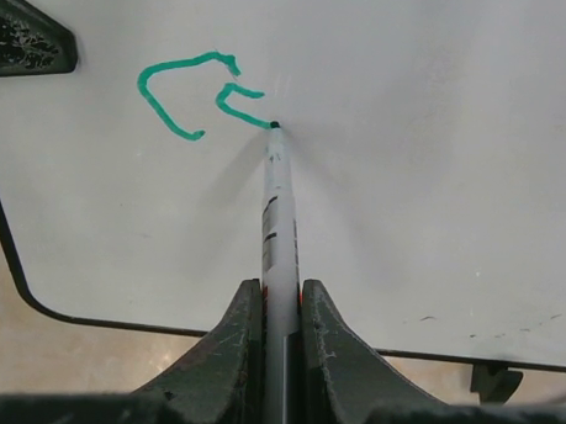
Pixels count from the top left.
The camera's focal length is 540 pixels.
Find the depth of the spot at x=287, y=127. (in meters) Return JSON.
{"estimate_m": 0.185}
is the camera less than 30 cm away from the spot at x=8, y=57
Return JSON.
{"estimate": true}
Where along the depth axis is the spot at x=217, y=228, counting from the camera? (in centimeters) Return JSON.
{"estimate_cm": 22.4}
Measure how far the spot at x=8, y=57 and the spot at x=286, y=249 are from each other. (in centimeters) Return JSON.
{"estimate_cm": 10.1}
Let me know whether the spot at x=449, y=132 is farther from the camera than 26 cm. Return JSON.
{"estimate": false}
